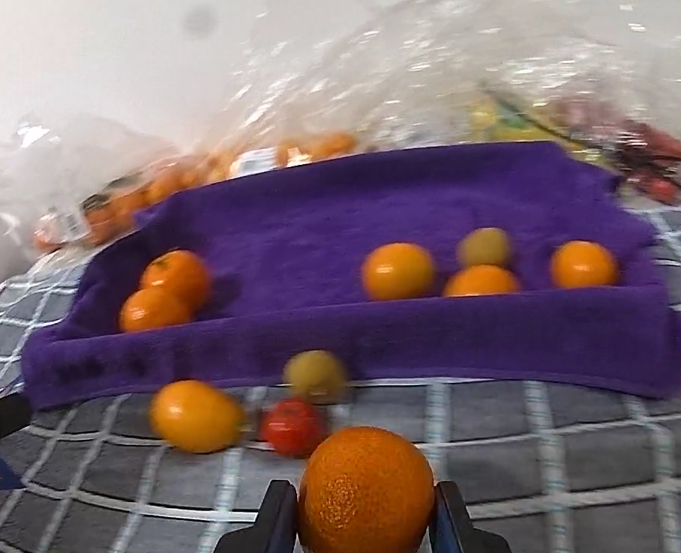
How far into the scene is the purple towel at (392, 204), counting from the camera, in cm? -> Depth: 35.2 cm.
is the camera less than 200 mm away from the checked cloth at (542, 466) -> Yep
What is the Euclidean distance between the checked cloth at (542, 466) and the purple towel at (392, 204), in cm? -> 24.6 cm
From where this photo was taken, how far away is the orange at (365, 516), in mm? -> It's about 94 mm away.
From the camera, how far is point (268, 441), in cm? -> 17.7 cm.
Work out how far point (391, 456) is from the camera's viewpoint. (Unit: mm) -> Maybe 104 mm.
